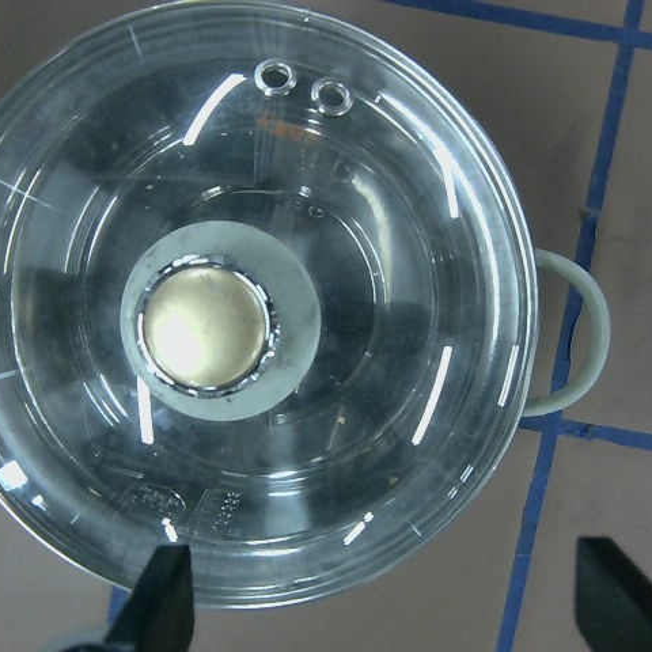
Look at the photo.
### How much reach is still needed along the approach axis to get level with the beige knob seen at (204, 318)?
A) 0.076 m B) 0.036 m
B

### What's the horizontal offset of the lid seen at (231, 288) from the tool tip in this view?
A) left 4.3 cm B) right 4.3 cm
A

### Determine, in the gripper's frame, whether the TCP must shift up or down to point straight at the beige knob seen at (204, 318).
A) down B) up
B

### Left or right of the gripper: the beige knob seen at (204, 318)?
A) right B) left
B

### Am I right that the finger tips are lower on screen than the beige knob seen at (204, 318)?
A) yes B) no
A

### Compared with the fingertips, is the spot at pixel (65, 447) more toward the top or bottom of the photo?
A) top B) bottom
A

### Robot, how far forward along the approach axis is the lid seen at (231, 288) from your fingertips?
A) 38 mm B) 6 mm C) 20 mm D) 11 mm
A

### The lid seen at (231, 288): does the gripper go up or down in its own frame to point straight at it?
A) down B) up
B

